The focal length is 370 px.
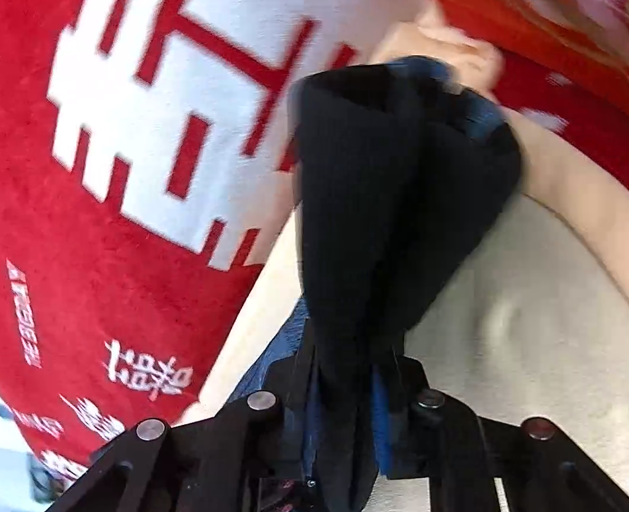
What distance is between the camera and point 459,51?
19.3 cm

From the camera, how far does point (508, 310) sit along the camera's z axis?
0.145m

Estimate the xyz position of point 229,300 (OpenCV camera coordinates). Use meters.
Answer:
(-0.092, 0.049, 0.389)

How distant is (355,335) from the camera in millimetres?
88

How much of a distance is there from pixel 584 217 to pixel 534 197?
0.028 metres

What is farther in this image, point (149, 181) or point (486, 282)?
point (149, 181)

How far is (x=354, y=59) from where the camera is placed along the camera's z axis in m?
0.237

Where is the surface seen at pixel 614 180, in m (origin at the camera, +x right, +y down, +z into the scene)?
(0.119, -0.029, 0.107)

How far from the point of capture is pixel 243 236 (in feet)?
1.086

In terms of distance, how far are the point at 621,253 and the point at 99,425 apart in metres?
0.902

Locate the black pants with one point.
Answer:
(381, 189)

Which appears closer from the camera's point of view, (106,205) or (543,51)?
(543,51)

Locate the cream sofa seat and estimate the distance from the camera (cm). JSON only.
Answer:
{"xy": [588, 367], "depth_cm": 10.7}

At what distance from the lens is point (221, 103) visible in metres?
0.242

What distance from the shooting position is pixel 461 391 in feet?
0.509

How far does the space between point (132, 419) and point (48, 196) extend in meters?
0.484

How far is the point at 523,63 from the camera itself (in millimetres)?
153

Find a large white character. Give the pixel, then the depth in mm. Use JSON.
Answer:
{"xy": [140, 120], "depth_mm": 250}

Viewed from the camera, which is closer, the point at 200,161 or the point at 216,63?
the point at 216,63

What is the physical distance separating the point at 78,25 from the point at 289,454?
12.84 inches
